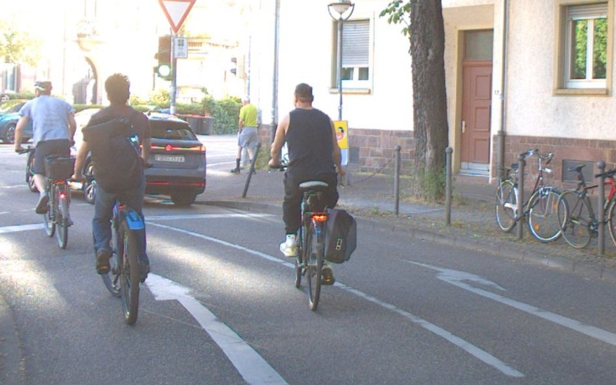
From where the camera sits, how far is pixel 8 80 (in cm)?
5845

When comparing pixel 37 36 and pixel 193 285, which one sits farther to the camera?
pixel 37 36

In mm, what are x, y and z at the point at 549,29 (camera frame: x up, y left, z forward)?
(2973, -4647, 20098)

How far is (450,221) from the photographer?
14.8m

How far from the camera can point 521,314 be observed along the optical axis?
27.8ft

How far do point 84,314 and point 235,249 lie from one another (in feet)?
12.7

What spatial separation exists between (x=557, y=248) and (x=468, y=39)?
11319 mm

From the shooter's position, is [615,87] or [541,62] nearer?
[615,87]

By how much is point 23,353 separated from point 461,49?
55.8 ft

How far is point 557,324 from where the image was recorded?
8.17 meters

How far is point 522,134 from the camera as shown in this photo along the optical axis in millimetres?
20713

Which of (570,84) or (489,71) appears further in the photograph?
(489,71)

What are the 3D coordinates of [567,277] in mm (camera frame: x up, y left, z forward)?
(-836, -2671, 10847)

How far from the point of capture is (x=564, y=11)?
1982cm

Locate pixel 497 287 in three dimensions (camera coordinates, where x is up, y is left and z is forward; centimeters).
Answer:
(-85, -176, 990)

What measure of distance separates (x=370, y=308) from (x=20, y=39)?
42.4 metres

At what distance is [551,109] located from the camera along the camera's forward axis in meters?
20.1

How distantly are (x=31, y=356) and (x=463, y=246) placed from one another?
291 inches

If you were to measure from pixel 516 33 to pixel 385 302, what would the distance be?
13.0 metres

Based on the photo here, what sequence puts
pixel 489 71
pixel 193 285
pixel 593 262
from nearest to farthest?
pixel 193 285, pixel 593 262, pixel 489 71

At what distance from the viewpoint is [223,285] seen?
9.82 metres

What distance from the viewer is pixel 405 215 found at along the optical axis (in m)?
15.9

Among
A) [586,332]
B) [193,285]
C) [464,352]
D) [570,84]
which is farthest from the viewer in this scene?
[570,84]
